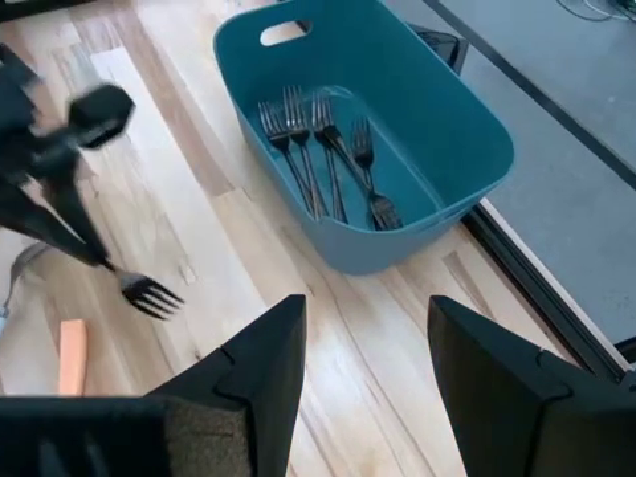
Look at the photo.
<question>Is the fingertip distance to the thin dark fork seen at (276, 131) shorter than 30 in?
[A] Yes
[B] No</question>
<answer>A</answer>
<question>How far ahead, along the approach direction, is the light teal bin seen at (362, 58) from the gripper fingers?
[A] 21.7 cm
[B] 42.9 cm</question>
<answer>B</answer>
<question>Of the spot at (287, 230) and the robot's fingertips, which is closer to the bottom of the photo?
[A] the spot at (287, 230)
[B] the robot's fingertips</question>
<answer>B</answer>
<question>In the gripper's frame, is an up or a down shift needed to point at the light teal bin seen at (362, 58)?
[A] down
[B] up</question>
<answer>B</answer>
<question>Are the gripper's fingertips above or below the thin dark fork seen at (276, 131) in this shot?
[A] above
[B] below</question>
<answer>B</answer>
